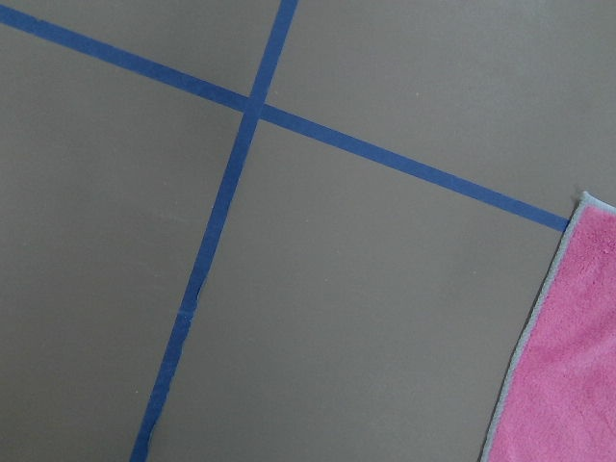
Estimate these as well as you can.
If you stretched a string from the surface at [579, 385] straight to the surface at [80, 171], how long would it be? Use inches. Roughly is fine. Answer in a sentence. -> From the surface at [579, 385] to the surface at [80, 171] it is 15 inches.
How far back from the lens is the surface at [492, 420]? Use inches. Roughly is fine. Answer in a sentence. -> The depth of the surface at [492, 420] is 13 inches.
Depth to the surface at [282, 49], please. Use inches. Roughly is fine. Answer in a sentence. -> The camera sees the surface at [282, 49] at a depth of 11 inches.
